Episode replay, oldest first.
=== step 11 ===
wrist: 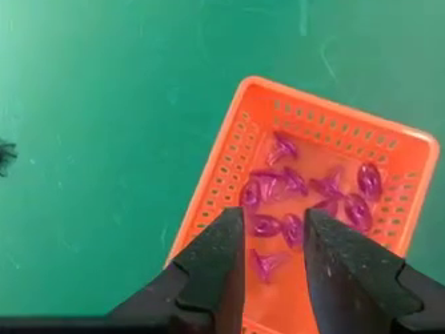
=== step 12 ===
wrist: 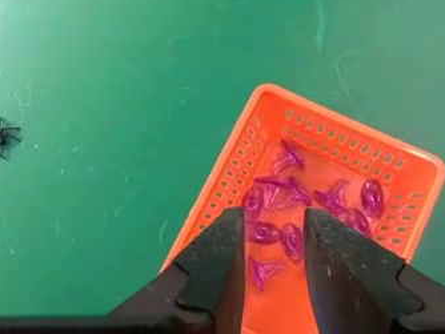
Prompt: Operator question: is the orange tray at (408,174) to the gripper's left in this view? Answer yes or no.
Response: no

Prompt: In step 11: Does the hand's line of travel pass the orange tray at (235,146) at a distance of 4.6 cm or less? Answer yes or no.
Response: yes

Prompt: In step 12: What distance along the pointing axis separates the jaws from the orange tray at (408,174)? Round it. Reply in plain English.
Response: Roughly 13 cm.

